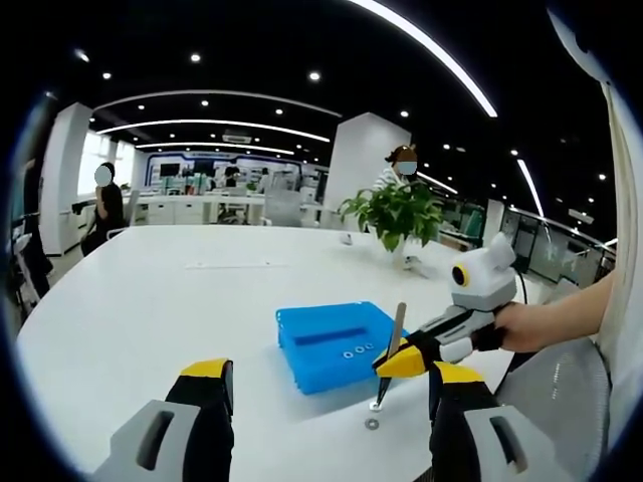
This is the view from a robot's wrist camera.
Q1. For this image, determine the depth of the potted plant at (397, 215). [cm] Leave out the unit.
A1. 66.6

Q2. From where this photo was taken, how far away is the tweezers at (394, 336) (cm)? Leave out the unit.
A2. 20.1

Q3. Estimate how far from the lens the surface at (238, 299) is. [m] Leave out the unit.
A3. 0.384

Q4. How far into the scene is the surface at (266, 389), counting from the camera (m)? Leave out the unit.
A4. 0.210

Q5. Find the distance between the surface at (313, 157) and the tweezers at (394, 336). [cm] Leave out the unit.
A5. 529.9

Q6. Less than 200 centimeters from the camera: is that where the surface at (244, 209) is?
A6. no

